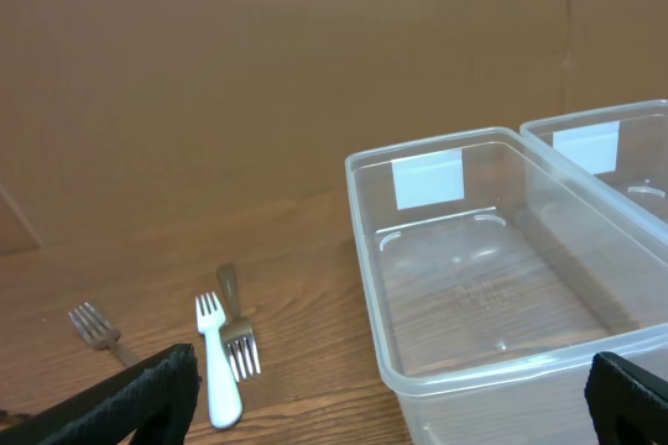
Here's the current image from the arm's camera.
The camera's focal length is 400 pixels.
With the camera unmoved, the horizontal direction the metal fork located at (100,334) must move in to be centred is right.
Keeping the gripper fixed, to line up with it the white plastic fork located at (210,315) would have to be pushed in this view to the right.
